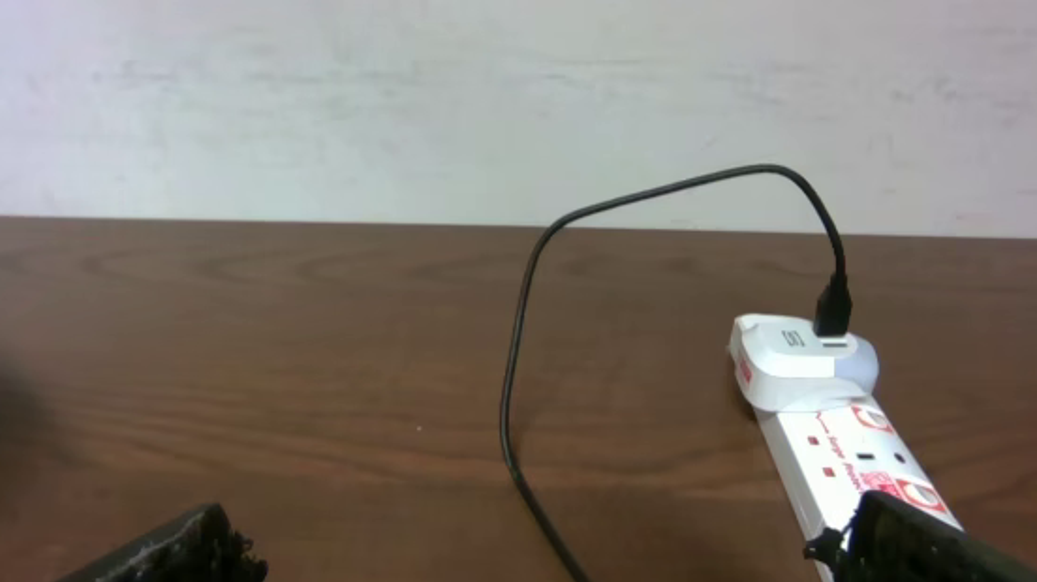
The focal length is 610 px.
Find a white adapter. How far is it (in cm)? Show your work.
Location: (804, 374)
Edges: (774, 458), (879, 407)
Apparent span = sqrt((879 - 774)**2 + (458 - 407)**2) = 117 px
True span ~ 6.4 cm
Depth = focal length * true span / apparent span = 610 * 6.4 / 117 = 33.4 cm
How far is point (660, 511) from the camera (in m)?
0.302
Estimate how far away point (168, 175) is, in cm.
61.4
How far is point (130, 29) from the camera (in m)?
0.541
